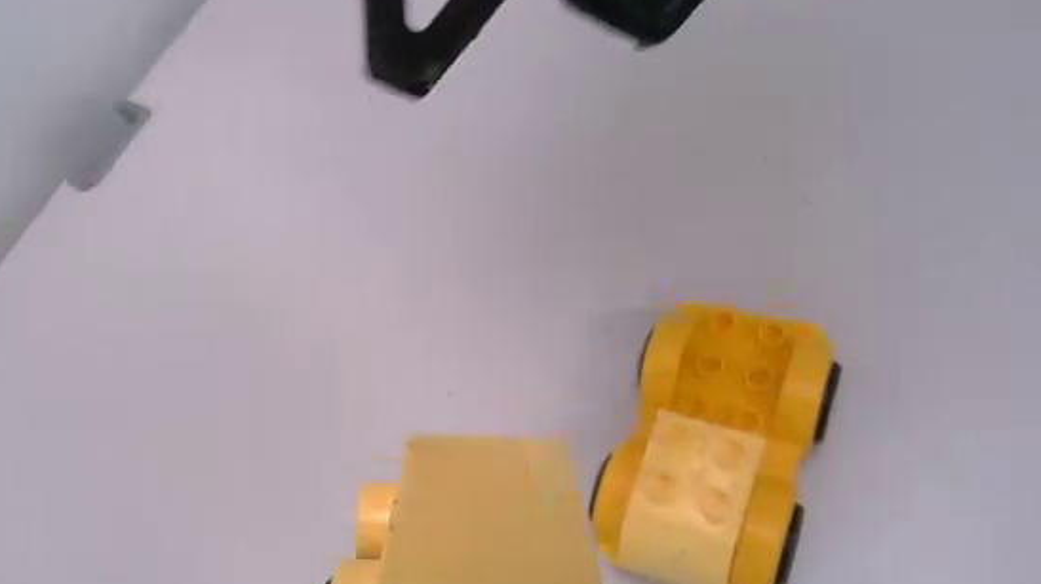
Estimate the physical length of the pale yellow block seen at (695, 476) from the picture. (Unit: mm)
49 mm

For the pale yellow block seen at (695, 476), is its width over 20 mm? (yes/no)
yes

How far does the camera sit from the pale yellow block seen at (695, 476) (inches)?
8 in

